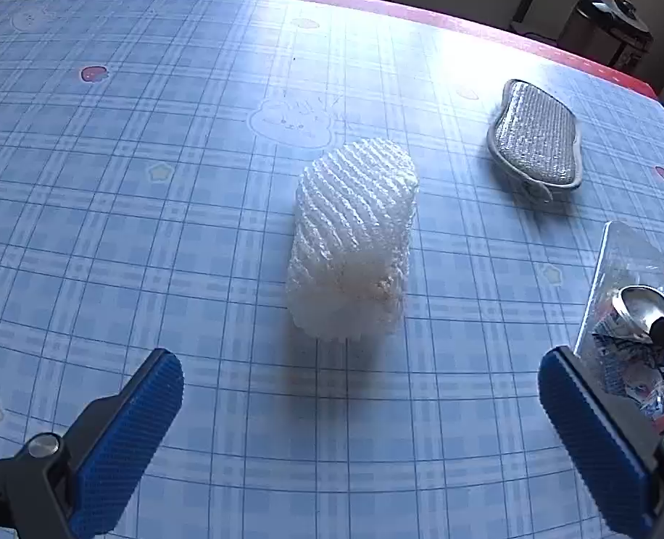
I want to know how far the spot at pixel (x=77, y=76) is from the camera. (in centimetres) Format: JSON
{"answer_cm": 32.1}
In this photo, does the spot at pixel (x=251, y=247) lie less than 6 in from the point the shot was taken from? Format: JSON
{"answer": false}
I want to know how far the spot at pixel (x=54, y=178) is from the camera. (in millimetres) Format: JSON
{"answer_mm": 265}
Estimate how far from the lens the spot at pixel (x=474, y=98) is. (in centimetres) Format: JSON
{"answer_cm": 40.2}
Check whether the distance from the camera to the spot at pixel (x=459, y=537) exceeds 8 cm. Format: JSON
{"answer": true}
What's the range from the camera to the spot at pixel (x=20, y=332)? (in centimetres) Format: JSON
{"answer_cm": 20.9}
